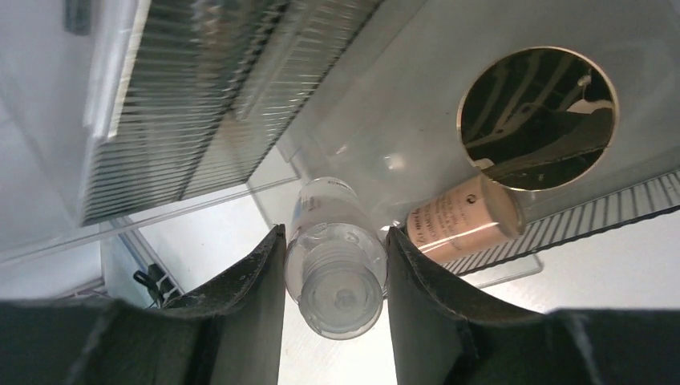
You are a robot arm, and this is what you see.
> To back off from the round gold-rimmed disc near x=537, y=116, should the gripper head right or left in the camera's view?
left
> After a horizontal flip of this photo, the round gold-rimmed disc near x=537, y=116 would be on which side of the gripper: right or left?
left
